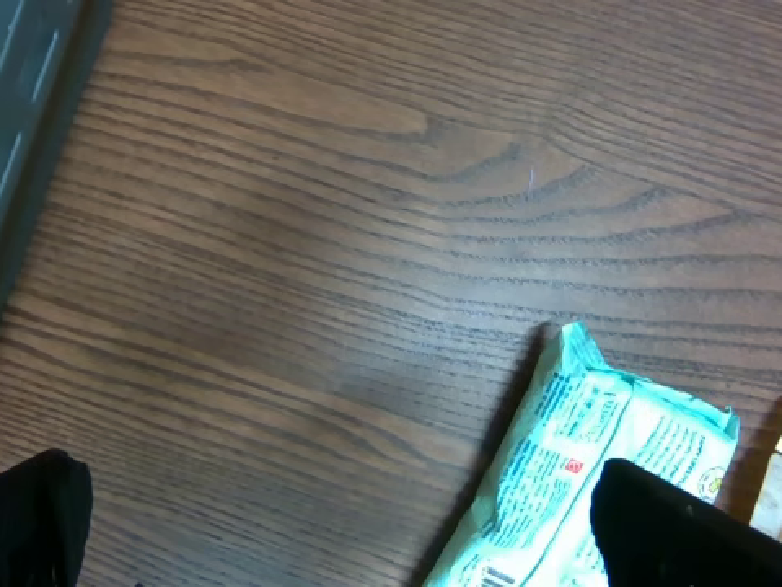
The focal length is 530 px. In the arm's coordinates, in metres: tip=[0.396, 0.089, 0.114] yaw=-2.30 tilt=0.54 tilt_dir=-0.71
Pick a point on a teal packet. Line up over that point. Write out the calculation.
Teal packet: pixel (597, 414)
Going straight down, the gripper lands at: (337, 403)
Offset right in the picture ≈ 0.091 m
Offset up in the picture ≈ 0.001 m
Picture right, in the arm's axes = (cos(yaw), sin(yaw)) = (cos(-2.30), sin(-2.30)) = (-0.666, -0.746)
Picture up, in the arm's axes = (-sin(yaw), cos(yaw)) = (0.746, -0.666)
Move = offset right · picture right + offset up · picture up = 0.091 · (-0.666, -0.746) + 0.001 · (0.746, -0.666) = (-0.060, -0.069) m
New position = tip + move = (0.396, 0.089) + (-0.060, -0.069) = (0.336, 0.020) m
Length of the move = √((-0.060)² + (-0.069)²) = 0.091 m
Lined up already (within 0.02 m)? 0.091 ≥ 0.02, so no
